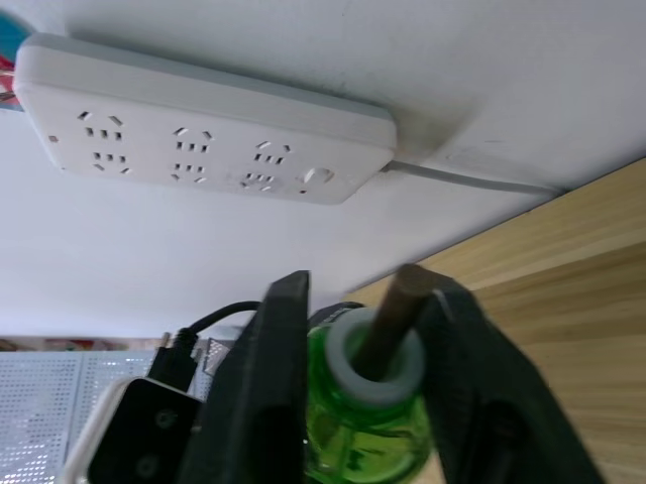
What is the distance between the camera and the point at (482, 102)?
8.4 in
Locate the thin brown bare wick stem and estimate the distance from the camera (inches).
(389, 322), 2.9 in
